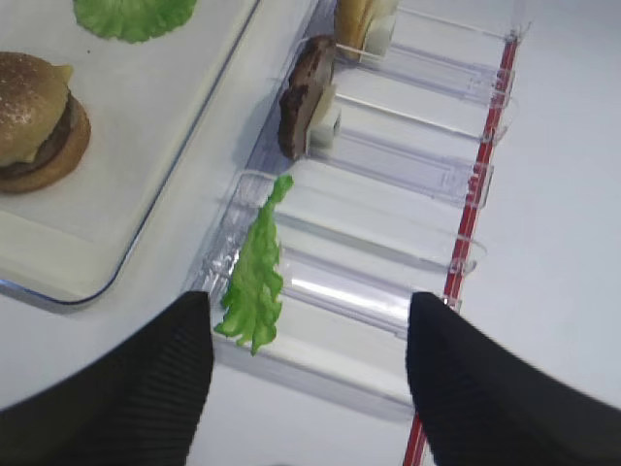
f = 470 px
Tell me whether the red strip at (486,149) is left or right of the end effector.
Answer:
Right.
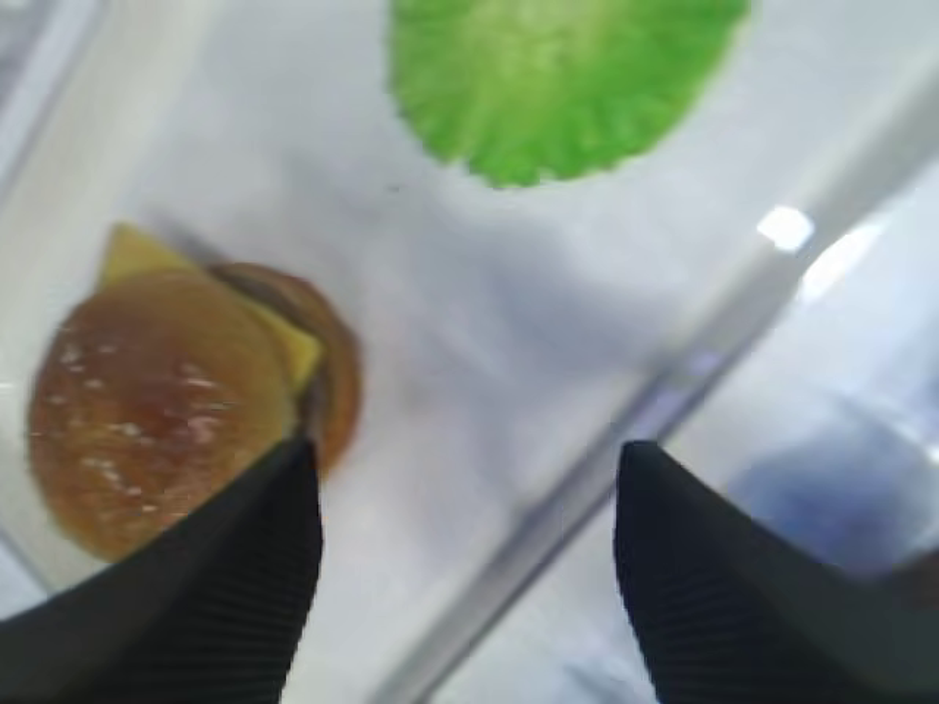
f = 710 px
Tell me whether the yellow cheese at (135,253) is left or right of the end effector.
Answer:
Left.
